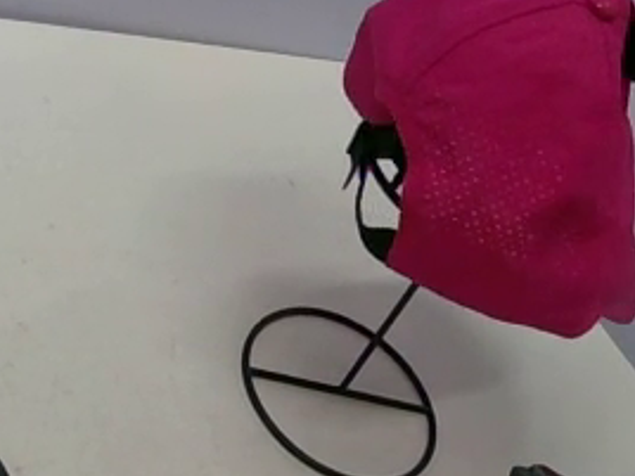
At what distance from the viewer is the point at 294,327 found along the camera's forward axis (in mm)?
632

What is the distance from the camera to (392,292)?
71.7 cm

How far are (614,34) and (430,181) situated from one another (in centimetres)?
10.6

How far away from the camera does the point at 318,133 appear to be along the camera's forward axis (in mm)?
832

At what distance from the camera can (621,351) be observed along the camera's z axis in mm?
898

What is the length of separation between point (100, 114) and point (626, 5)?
1.279ft

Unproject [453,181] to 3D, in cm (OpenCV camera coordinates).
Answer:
(6.1, -2.5, 43.1)

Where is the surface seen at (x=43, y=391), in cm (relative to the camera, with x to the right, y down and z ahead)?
(-14.8, 8.3, 49.3)

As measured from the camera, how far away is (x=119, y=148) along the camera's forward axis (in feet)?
2.224

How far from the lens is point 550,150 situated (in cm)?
42.9

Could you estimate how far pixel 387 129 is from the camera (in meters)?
0.474

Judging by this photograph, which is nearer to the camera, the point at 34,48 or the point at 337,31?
the point at 34,48

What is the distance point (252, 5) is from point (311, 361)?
0.368 meters

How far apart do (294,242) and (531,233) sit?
0.294 metres

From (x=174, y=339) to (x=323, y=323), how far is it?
0.403ft

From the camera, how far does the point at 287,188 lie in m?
0.746

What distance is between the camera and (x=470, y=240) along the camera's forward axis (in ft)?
1.416

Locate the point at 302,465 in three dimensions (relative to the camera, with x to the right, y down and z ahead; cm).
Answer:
(-0.9, 13.6, 54.4)

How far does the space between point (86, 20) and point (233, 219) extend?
22.1 centimetres
